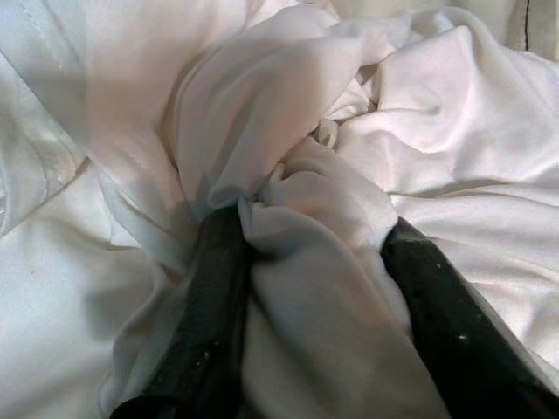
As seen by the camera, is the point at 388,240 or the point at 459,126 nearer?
the point at 388,240

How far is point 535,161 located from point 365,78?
60mm

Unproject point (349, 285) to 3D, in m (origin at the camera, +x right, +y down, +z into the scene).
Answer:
(0.012, 0.014, 0.061)

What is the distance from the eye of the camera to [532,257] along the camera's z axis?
101 mm

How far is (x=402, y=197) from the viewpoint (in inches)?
4.00

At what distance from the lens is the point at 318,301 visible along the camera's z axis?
61 mm

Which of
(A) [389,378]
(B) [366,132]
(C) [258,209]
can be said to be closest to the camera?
(A) [389,378]

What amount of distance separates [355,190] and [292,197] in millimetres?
14

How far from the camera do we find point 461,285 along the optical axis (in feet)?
0.208

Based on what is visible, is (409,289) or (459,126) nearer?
(409,289)

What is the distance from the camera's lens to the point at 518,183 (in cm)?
10.9

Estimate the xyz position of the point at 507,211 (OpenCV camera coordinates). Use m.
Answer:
(0.066, 0.002, 0.103)

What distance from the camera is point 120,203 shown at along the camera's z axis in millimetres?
86

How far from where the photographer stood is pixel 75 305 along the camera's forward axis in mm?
89

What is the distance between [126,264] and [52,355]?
0.027 m

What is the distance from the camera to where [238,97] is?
0.273 ft

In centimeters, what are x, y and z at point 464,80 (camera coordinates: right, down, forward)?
(6.0, -4.1, 11.5)

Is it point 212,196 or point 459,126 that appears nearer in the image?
point 212,196

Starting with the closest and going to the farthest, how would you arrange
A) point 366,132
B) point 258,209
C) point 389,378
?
point 389,378 < point 258,209 < point 366,132

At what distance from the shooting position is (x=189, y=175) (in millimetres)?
87

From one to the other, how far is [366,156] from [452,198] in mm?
29

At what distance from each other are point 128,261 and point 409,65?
0.100 metres

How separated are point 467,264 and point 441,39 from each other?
0.239 ft
